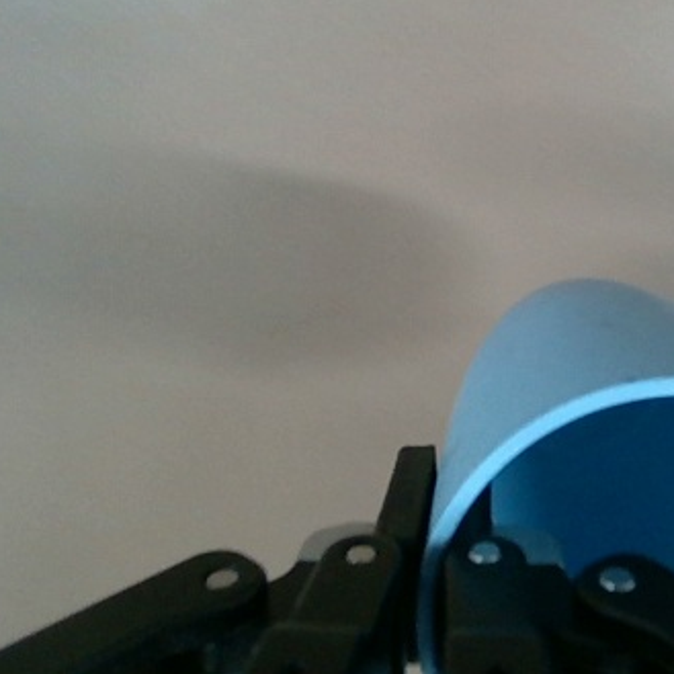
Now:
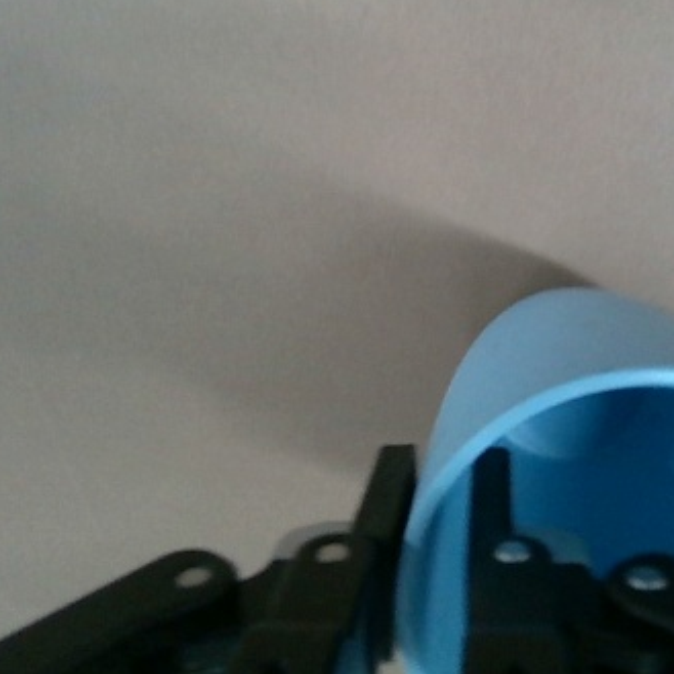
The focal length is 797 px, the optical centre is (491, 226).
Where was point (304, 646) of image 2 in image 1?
on the gripper
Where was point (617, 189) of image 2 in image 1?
out of view
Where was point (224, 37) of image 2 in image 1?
out of view
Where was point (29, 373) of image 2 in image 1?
hidden
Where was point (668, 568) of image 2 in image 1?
on the gripper
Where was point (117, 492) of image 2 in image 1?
out of view
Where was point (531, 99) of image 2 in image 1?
out of view
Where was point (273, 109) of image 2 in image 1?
out of view
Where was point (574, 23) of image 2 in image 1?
out of view
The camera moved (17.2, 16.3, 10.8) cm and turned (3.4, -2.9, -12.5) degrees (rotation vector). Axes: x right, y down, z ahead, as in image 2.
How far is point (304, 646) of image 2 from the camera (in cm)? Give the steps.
Match in image 1: it moves with the camera, so can't triangulate
Estimated depth ≈ 9.0 cm
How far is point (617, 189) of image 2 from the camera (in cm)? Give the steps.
Match in image 1: out of view, so can't triangulate
Estimated depth ≈ 21.3 cm
